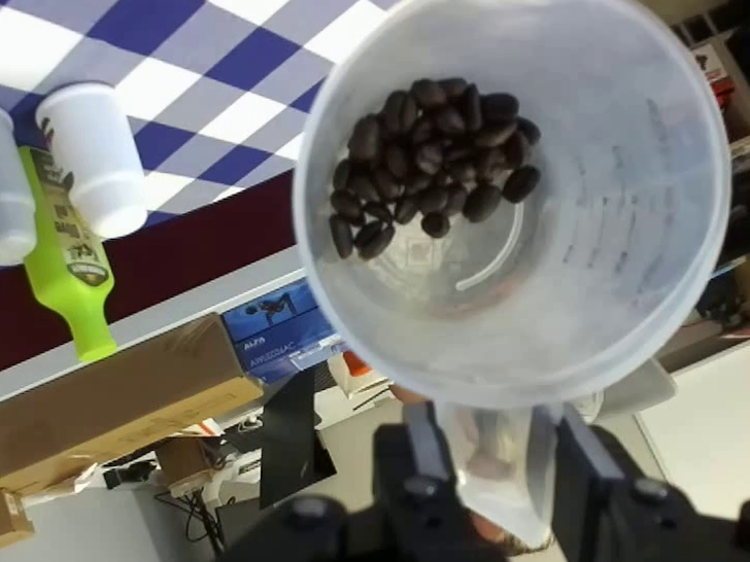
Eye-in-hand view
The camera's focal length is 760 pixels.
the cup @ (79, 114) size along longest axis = 7.2 centimetres
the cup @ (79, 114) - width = 3.4 centimetres
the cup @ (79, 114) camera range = 35.6 centimetres
